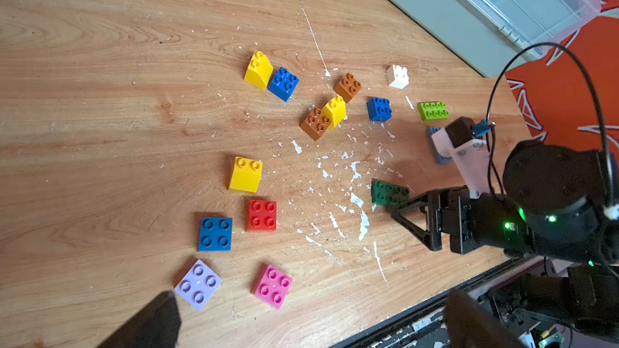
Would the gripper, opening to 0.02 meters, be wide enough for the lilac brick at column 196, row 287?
no
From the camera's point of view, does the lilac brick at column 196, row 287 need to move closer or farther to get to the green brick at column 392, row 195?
farther
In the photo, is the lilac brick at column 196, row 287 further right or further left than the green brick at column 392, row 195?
left
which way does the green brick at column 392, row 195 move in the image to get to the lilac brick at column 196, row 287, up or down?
down
